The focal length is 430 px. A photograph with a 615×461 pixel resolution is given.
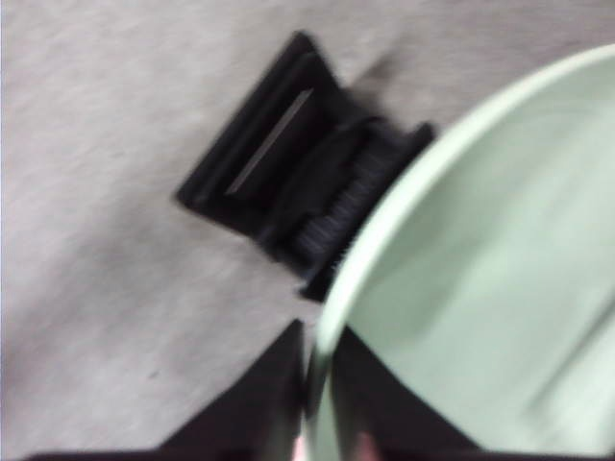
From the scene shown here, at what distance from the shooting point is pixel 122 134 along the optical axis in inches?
14.11

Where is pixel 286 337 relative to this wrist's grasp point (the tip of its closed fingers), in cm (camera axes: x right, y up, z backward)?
(-0.8, 0.3, 1.6)

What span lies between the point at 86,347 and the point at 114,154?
0.15 metres

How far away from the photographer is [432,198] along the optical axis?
0.403 feet

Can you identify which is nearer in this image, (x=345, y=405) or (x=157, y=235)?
(x=345, y=405)

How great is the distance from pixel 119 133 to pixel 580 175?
33.3cm

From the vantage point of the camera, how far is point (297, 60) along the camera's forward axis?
0.718ft

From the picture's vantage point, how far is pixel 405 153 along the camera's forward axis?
0.22m

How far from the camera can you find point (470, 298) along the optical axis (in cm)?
15.9

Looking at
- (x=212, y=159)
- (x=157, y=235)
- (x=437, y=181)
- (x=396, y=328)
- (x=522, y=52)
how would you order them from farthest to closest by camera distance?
1. (x=157, y=235)
2. (x=522, y=52)
3. (x=212, y=159)
4. (x=396, y=328)
5. (x=437, y=181)

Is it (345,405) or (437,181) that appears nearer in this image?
(345,405)

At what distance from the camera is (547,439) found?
201 millimetres

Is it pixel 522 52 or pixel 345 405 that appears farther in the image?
pixel 522 52

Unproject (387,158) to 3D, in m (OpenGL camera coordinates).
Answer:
(0.040, 0.039, -0.238)

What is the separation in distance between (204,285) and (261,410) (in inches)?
9.44

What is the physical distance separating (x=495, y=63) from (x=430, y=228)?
0.19m

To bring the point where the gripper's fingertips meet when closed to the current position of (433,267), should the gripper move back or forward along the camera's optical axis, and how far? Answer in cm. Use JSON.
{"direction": "forward", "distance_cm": 1.9}

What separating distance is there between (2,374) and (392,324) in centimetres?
35.7

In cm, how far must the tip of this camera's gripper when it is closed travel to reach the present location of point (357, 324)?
1.3

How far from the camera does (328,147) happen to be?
245mm

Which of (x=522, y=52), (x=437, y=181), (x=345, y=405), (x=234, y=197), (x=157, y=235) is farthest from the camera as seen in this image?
(x=157, y=235)

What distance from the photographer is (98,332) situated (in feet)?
1.07

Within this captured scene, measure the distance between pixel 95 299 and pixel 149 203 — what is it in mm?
84

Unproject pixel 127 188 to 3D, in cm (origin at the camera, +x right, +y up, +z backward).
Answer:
(-14.9, 3.2, -34.5)

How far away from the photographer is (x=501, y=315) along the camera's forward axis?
0.17 meters

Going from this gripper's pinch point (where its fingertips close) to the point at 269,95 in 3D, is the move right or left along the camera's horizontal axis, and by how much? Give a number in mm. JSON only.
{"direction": "left", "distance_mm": 24}

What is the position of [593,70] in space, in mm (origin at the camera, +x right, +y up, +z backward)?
(74, 42, -115)
